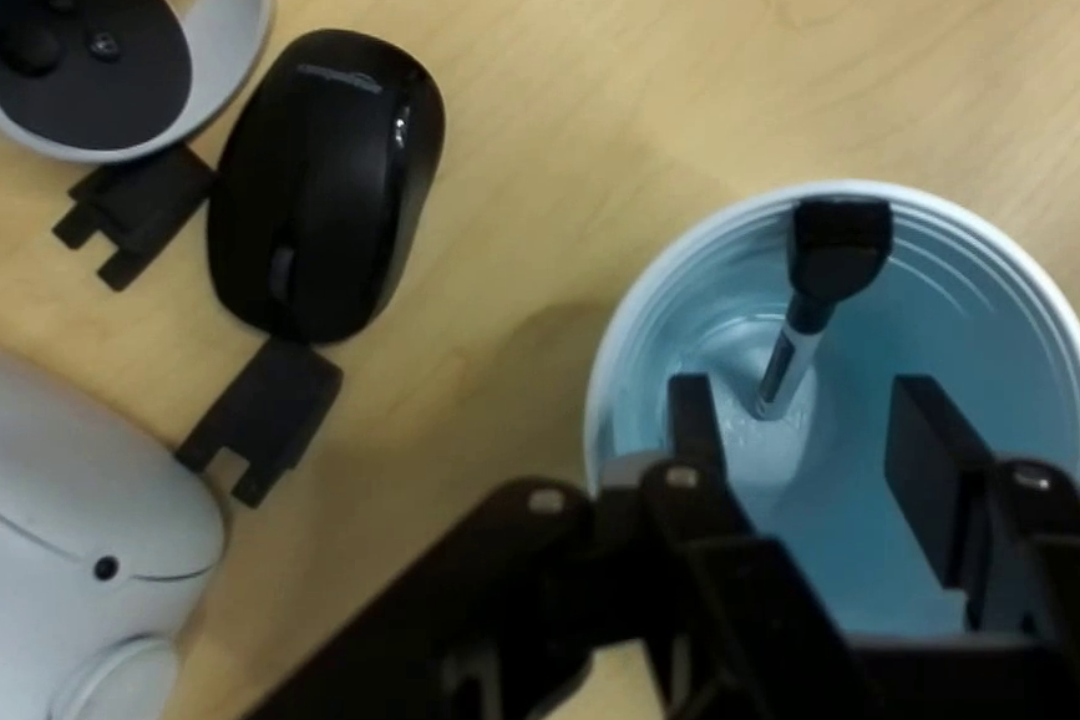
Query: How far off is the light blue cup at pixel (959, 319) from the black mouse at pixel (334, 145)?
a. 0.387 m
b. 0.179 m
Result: b
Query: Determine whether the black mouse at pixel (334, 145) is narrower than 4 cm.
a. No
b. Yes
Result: a
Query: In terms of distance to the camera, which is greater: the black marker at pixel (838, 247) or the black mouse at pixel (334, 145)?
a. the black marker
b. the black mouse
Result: b
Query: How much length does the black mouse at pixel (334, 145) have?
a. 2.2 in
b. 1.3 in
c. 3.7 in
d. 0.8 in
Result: c
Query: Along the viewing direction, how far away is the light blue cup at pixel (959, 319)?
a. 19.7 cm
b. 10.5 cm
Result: a
